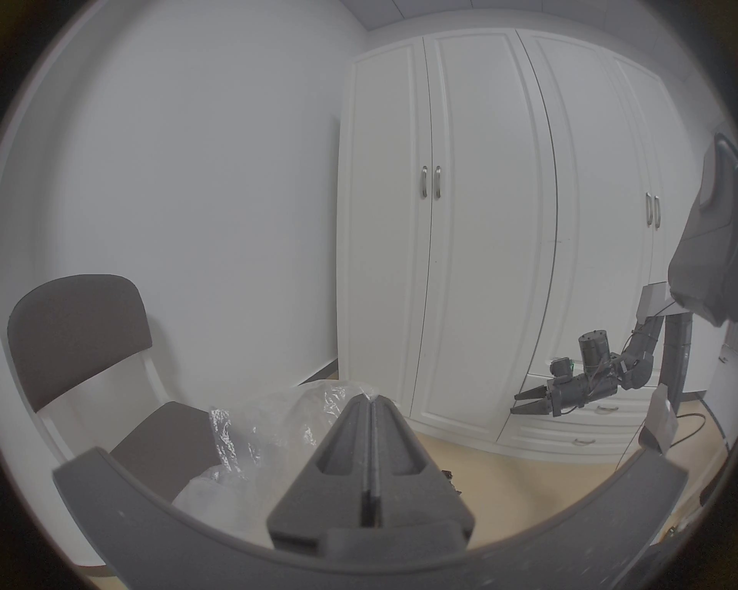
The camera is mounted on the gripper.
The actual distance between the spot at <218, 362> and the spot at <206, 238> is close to 44.9 cm.
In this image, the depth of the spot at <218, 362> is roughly 61.2 cm.
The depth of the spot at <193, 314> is 52.7 cm.
